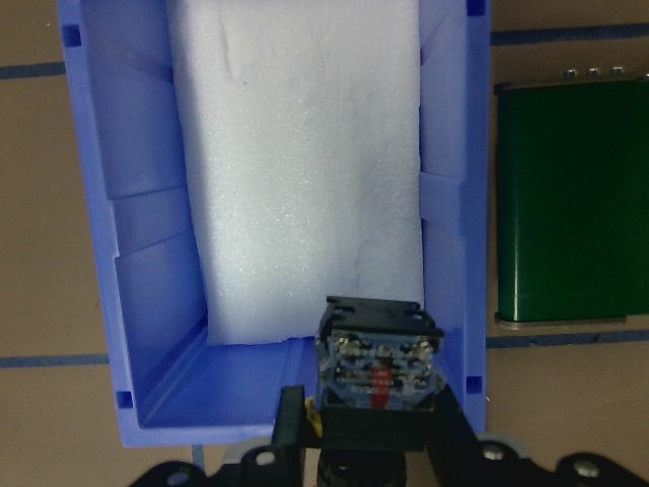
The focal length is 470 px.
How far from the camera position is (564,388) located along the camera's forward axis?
1.289ft

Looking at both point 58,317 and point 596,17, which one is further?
point 58,317

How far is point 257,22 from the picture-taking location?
32.0 centimetres

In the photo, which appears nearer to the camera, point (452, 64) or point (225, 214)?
point (452, 64)

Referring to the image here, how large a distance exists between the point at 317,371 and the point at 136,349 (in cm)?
15.6

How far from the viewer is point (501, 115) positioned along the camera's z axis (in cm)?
29.5

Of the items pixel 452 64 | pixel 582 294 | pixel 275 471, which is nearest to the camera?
pixel 275 471

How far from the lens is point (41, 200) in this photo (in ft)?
1.24

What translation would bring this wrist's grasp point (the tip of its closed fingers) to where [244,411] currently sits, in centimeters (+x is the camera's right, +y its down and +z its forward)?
(-6.0, 3.9, 11.3)

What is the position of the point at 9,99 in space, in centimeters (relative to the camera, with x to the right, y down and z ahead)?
(-24.7, -11.3, 36.4)

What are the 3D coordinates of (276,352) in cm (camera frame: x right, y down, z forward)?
(-3.7, 7.8, 34.4)

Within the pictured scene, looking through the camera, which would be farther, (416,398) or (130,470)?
(130,470)

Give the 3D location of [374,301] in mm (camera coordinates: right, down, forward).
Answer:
(17, 20, 167)

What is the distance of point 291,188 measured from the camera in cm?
33.7

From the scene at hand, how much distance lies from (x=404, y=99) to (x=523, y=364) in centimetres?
23.7

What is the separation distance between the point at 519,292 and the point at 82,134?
0.886ft

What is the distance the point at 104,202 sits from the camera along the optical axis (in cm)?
23.8

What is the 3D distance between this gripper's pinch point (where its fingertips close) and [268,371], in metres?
0.17

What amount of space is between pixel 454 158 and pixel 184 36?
0.21 meters

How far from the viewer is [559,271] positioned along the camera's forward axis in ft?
0.99

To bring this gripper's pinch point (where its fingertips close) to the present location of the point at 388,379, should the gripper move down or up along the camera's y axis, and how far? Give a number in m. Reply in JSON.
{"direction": "up", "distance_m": 0.018}

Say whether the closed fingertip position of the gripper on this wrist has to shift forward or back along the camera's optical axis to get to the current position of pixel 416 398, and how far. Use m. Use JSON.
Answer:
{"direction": "back", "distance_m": 0.023}

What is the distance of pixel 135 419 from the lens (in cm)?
25.7

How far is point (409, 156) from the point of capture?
0.33 m

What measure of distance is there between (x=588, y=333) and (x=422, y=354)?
0.31 meters

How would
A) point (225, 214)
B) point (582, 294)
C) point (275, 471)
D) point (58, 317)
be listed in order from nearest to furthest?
1. point (275, 471)
2. point (582, 294)
3. point (225, 214)
4. point (58, 317)

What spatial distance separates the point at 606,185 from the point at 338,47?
19.5 centimetres
